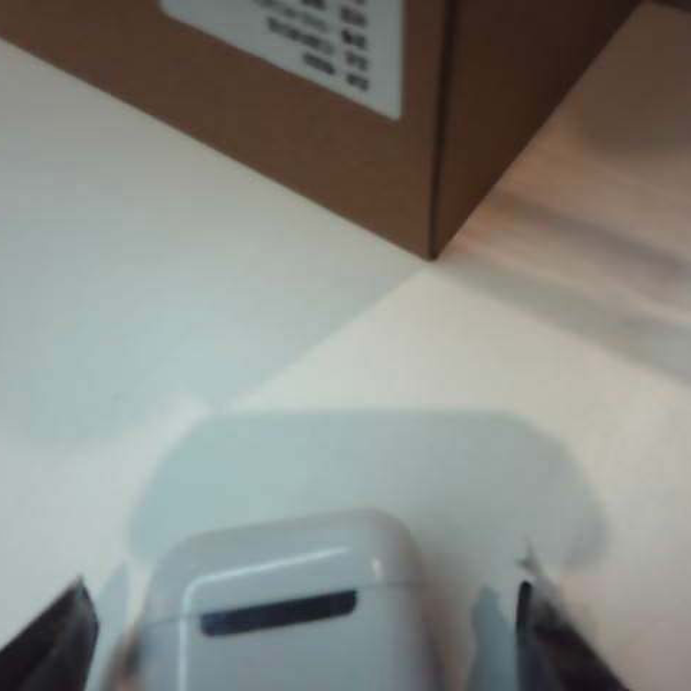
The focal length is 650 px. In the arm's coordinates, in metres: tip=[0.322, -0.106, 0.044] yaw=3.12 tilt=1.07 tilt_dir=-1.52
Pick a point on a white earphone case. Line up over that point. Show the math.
White earphone case: at (288, 605)
Spot straight below the gripper: (323, 632)
Offset right in the picture ~ -0.007 m
Offset up in the picture ~ 0.004 m
Picture right, in the arm's axes = (cos(yaw), sin(yaw)) = (cos(3.12), sin(3.12)) = (-1.000, 0.022)
Picture up, in the arm's axes = (-sin(yaw), cos(yaw)) = (-0.022, -1.000)
Move = offset right * picture right + offset up * picture up = -0.007 * (-1.000, 0.022) + 0.004 * (-0.022, -1.000) = (0.007, -0.004) m
Target = tip + move = (0.322, -0.106) + (0.007, -0.004) = (0.329, -0.110) m
Distance to move = sqrt(0.007**2 + (-0.004)**2) = 0.008 m
Already lined up (within 0.02 m)? 0.008 < 0.02, so yes
